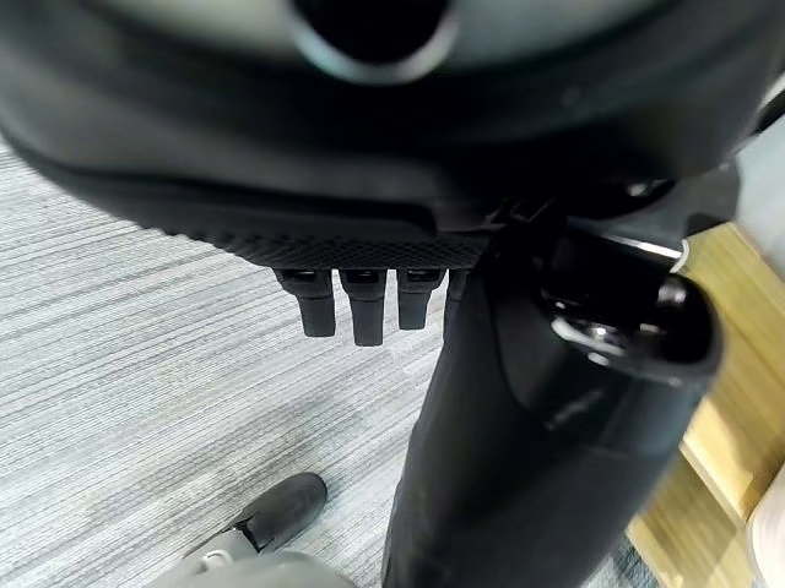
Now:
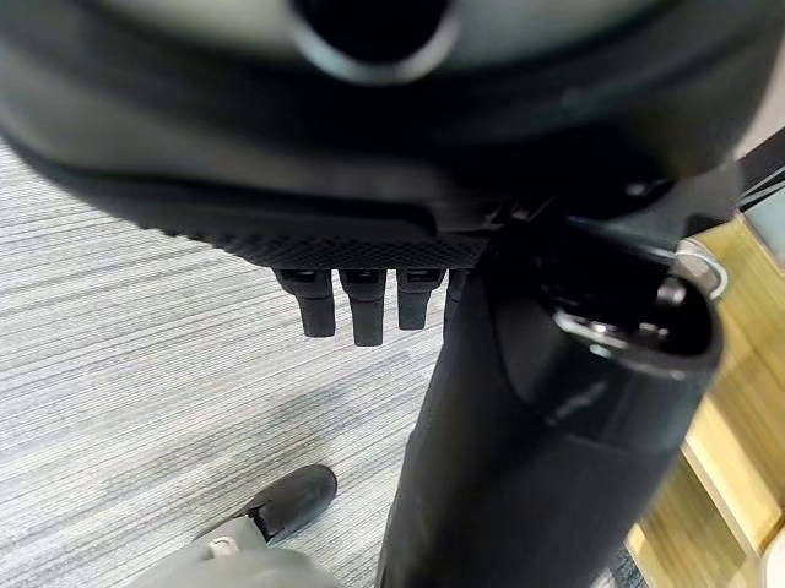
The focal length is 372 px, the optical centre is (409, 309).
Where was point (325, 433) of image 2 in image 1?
[312, 439]
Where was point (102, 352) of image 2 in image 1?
[75, 379]
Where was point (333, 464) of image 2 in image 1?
[321, 470]
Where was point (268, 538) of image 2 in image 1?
[258, 549]
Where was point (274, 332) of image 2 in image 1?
[251, 343]
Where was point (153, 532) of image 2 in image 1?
[142, 555]
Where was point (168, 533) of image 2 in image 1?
[157, 554]
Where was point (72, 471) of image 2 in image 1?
[55, 500]
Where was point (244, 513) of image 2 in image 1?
[232, 527]
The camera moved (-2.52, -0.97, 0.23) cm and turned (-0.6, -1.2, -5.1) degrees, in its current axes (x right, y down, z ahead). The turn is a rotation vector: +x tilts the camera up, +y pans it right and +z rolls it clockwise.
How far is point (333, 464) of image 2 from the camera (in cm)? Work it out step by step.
Match in image 1: (321, 470)
Lens distortion: small
With the camera's turn undone = (321, 470) rotated by (0.6, 1.2, 5.1) degrees = (316, 457)
Shift in x = 316 − 333 = -17 px
Pixels from centre = 316 − 409 = -93 px
Depth = (focal length × move right − pixels from centre × move ahead) ÷ shift = (372 × (-2.52) − (-93) × 0.23) ÷ (-17) = (-937.44 − (-21.39)) ÷ (-17) = -916.05 ÷ (-17) = 53.9 cm
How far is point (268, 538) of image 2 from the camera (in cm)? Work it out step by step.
Match in image 1: (258, 549)
Lens distortion: small
With the camera's turn undone = (258, 549) rotated by (0.6, 1.2, 5.1) degrees = (248, 528)
Shift in x = 248 − 268 = -20 px
Pixels from centre = 248 − 409 = -161 px
Depth = (focal length × move right − pixels from centre × move ahead) ÷ shift = (372 × (-2.52) − (-161) × 0.23) ÷ (-20) = (-937.44 − (-37.03)) ÷ (-20) = -900.41 ÷ (-20) = 45.0 cm
